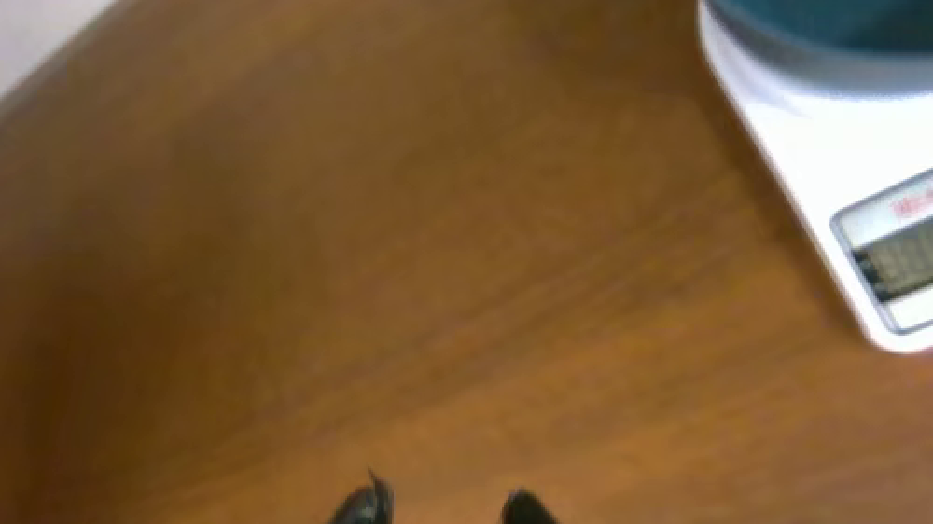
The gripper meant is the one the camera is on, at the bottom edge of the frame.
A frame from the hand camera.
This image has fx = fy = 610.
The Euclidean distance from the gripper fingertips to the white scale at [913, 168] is 25.2 cm.
